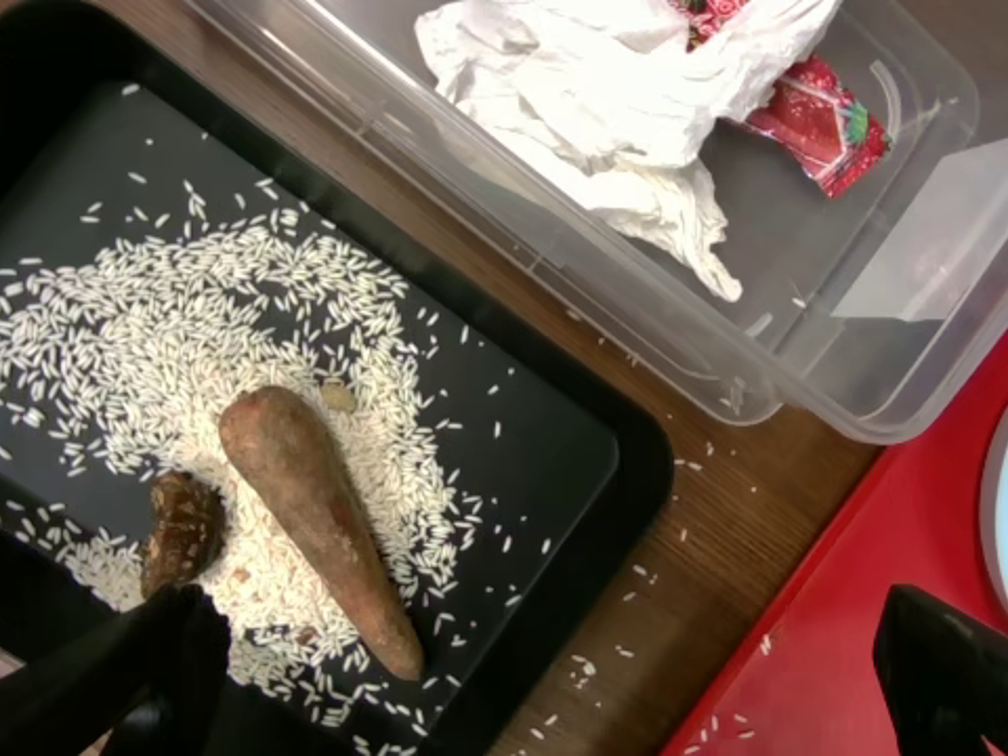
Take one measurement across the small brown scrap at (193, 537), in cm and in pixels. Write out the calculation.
Real span: about 2.5 cm
Endpoints: (151, 531), (224, 543)
Span in pixels = sqrt((224 - 151)^2 + (543 - 531)^2) = 74 px
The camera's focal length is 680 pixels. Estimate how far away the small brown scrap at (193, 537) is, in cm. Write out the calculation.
Distance from the camera = focal length * real span / span in pixels = 680 * 2.5 / 74 = 23.0 cm
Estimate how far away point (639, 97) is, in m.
0.250
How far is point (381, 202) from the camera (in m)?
0.267
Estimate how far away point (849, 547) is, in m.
0.300
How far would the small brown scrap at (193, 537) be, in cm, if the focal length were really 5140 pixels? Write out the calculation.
Distance from the camera = focal length * real span / span in pixels = 5140 * 2.5 / 74 = 173.6 cm
